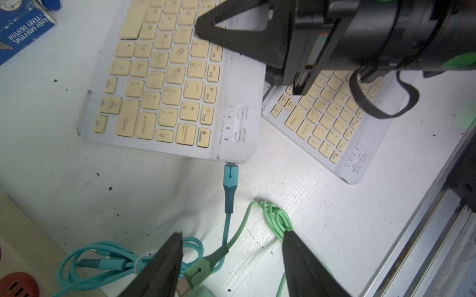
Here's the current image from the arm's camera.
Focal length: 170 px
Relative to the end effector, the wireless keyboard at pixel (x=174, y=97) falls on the left.
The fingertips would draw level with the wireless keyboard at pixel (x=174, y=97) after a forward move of 8.7cm.
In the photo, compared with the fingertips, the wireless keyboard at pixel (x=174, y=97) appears higher.
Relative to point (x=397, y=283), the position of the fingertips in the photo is higher.
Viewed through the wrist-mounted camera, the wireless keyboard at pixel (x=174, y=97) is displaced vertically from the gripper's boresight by 5.8cm up.
